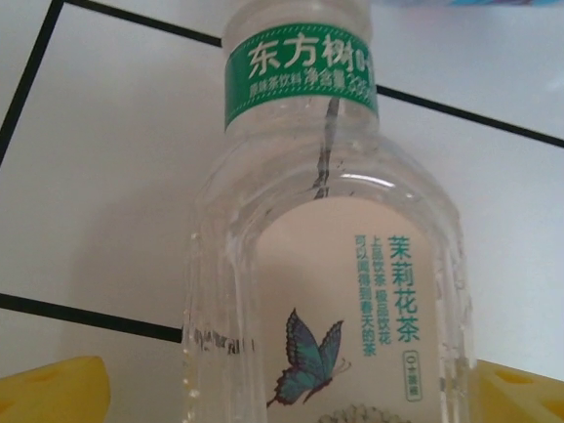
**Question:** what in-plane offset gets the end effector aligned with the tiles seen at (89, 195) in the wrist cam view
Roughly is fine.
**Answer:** Left 6 cm, up 3 cm.

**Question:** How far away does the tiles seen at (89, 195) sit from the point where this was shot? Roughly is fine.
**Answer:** About 12 cm.

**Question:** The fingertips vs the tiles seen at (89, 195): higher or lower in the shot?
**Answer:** Lower.

